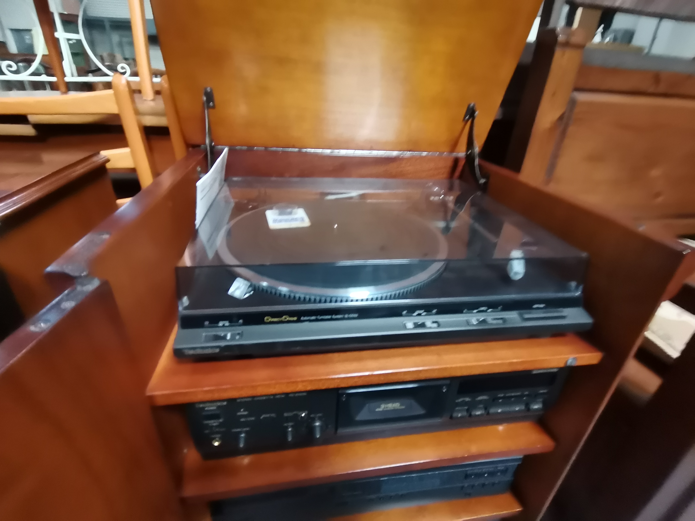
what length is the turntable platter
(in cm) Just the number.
26.6
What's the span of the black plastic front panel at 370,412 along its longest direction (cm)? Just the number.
43.2
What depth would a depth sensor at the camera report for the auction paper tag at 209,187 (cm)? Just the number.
59.7
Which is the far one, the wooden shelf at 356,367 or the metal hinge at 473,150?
metal hinge
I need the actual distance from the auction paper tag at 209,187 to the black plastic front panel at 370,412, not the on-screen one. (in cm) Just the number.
35.4
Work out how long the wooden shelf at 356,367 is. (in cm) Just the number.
46.1
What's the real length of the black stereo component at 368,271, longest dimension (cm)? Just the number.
46.4
